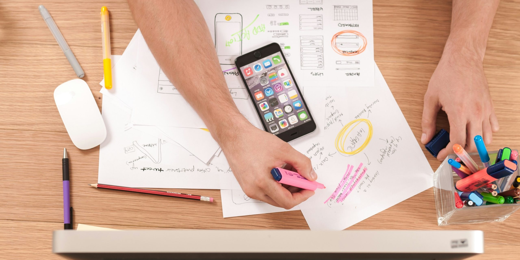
<question>What's the depth of the silver pen at (x=61, y=41) in this frame? Answer in centimeters.</question>
<answer>~62.2 cm</answer>
<question>How far is the white computer mouse at (x=80, y=114) from where the picture was taken? Answer in centimeters.</question>
<answer>~59.5 cm</answer>
<question>Tell me how far into the scene the red striped pencil at (x=152, y=192) sits, measured from the camera. Answer in centimeters.</question>
<answer>~58.2 cm</answer>
<question>Give me the range from the camera to the smartphone at (x=275, y=92). Answer in centimeters.</question>
<answer>~60.8 cm</answer>
<question>Estimate the distance between the camera and the purple pen at (x=66, y=194). Answer in centimeters.</question>
<answer>~57.6 cm</answer>
<question>Could you check if the orange highlighter at (x=106, y=48) is closer to the camera than 140 cm? Return a boolean.</question>
<answer>true</answer>
